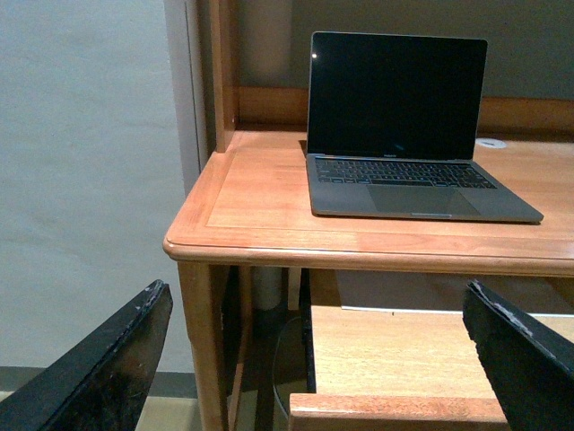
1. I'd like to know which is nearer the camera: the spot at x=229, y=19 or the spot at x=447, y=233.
The spot at x=447, y=233 is nearer.
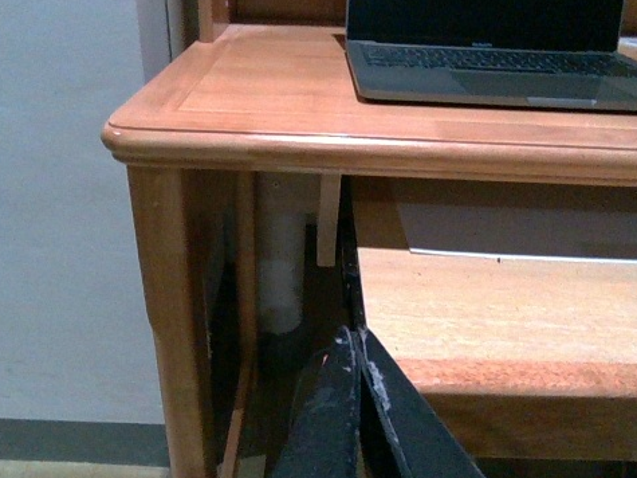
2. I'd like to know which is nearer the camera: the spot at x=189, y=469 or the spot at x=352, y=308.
The spot at x=352, y=308 is nearer.
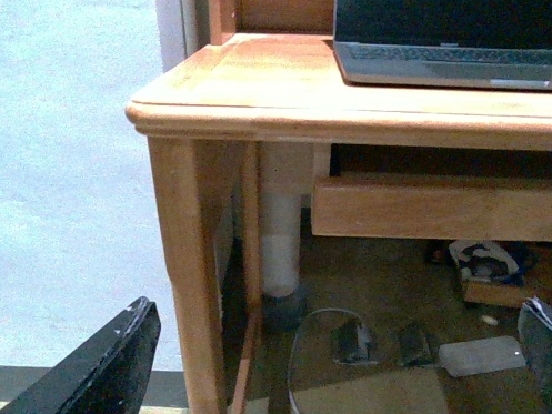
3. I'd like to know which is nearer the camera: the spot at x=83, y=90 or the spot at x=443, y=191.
The spot at x=443, y=191 is nearer.
